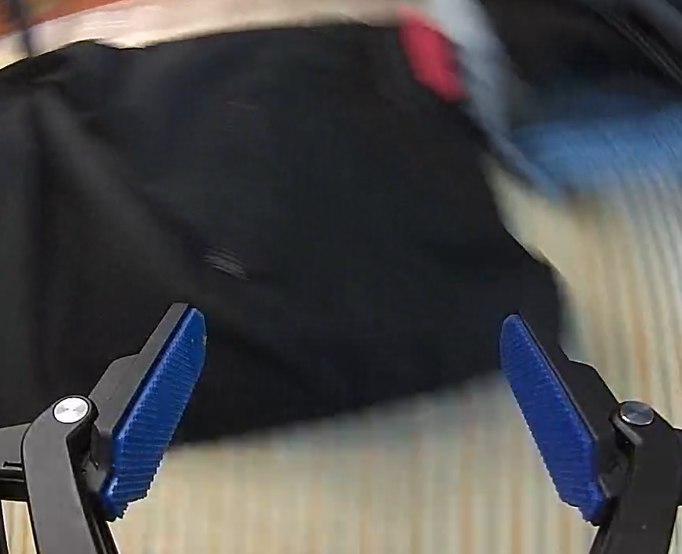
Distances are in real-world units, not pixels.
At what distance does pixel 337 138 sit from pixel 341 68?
0.150ft

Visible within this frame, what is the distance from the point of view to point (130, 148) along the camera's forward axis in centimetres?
22.8

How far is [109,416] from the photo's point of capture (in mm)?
77

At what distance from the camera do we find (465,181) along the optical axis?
20.2 centimetres

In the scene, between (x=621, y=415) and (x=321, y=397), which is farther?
(x=321, y=397)

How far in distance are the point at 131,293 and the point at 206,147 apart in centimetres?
7.9

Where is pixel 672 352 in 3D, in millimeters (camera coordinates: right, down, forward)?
(138, 39, 170)

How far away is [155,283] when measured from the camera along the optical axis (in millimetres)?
196

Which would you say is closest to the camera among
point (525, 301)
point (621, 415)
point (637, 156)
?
point (621, 415)

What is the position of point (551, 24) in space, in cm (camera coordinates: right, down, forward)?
(8.0, -9.1, 15.2)

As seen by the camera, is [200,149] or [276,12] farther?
[276,12]

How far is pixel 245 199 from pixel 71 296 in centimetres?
9.4

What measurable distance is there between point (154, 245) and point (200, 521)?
0.12 m

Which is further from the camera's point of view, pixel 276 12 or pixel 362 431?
pixel 276 12

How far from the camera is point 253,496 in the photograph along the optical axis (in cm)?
17.3

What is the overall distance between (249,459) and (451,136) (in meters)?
0.16

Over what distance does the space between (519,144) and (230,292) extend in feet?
0.46

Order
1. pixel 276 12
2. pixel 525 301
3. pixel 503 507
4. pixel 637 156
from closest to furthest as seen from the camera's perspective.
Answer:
pixel 503 507, pixel 525 301, pixel 637 156, pixel 276 12

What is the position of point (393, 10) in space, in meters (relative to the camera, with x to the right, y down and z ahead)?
(0.033, -0.166, 0.273)

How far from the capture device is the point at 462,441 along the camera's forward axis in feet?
0.57

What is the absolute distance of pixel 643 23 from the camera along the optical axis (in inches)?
5.61

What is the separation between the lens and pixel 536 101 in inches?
7.13

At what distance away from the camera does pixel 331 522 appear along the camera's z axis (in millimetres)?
167
